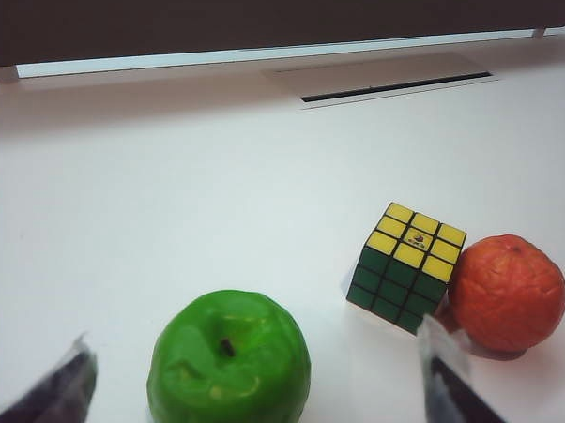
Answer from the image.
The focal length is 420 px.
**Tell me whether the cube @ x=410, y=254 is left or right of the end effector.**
Right, I think.

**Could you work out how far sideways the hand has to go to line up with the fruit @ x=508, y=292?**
For the fruit @ x=508, y=292: 5.3 in right.

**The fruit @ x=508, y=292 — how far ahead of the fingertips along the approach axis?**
The fruit @ x=508, y=292 is 5.3 in ahead.

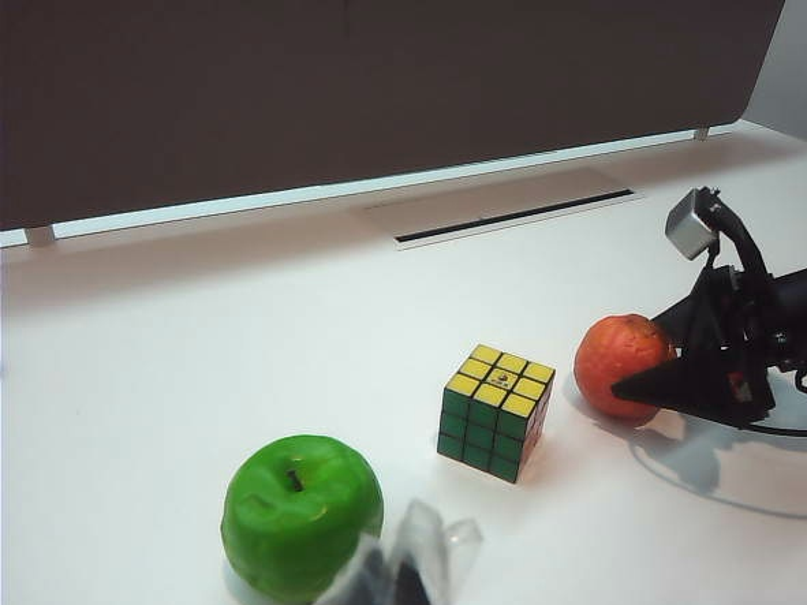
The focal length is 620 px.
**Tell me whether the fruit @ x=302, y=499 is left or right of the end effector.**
Left, I think.

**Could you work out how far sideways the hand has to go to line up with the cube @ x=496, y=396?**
For the cube @ x=496, y=396: 1.4 in right.

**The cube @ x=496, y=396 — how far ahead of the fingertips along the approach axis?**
The cube @ x=496, y=396 is 9.9 in ahead.

